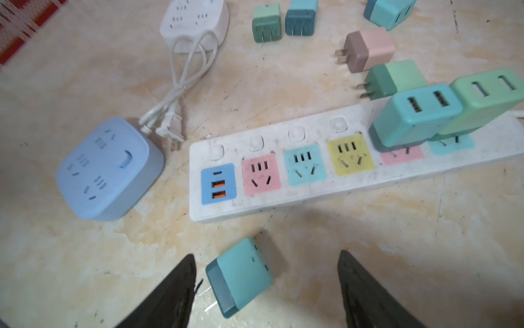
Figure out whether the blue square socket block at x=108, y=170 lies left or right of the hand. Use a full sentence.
In this image, the blue square socket block at x=108, y=170 sits on the gripper's left.
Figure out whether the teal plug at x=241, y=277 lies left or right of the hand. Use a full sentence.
In this image, the teal plug at x=241, y=277 sits on the gripper's left.
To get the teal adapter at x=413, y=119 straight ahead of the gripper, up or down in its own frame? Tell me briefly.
Move up.
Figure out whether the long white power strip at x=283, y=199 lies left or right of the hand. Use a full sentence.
In this image, the long white power strip at x=283, y=199 sits on the gripper's right.
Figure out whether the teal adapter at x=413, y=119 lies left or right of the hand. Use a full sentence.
In this image, the teal adapter at x=413, y=119 sits on the gripper's right.
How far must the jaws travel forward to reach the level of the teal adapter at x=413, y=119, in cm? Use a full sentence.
The remaining forward travel before the fingers are even with the teal adapter at x=413, y=119 is 5.9 cm.
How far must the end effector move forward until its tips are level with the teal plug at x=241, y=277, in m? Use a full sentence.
In the gripper's forward direction, the gap from the tips to the teal plug at x=241, y=277 measures 0.031 m.
